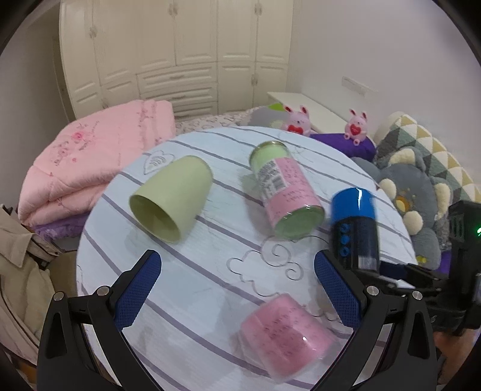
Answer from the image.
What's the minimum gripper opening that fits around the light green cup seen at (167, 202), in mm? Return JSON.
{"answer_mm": 68}
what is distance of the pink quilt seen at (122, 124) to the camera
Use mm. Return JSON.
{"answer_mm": 862}
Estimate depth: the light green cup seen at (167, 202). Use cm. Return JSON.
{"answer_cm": 18.1}
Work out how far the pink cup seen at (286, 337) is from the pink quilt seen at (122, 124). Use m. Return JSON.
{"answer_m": 1.155}
